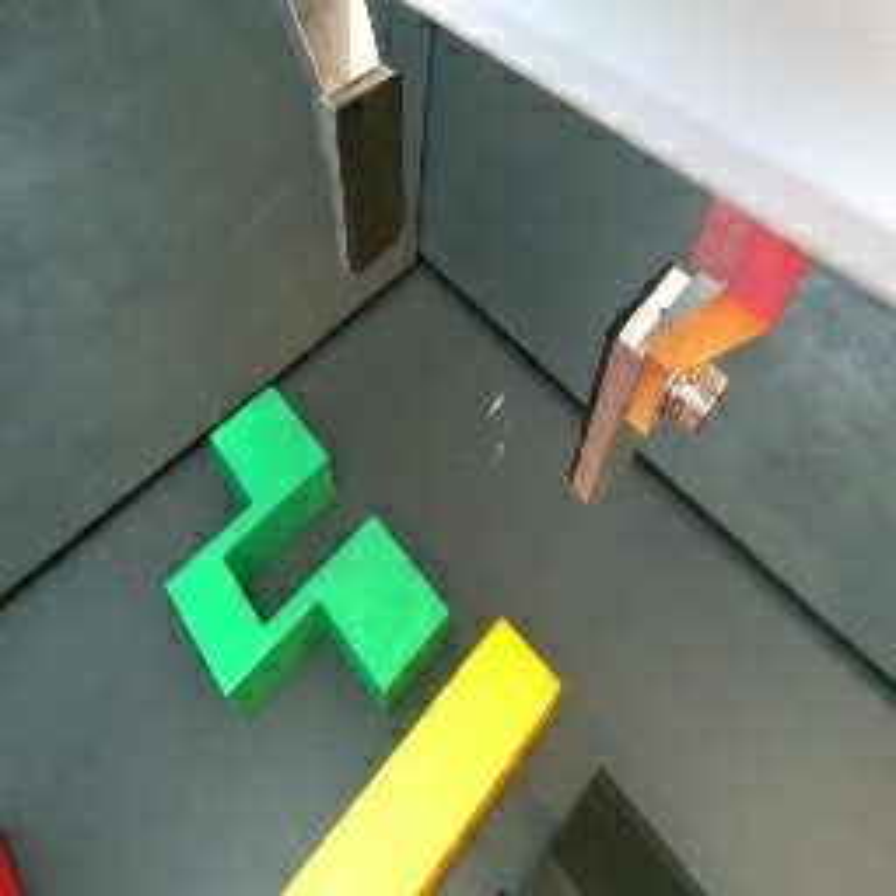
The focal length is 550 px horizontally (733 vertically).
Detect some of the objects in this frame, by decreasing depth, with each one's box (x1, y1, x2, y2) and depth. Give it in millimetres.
1. green block: [168, 388, 448, 718]; 280 mm
2. yellow rectangular block: [284, 620, 560, 896]; 229 mm

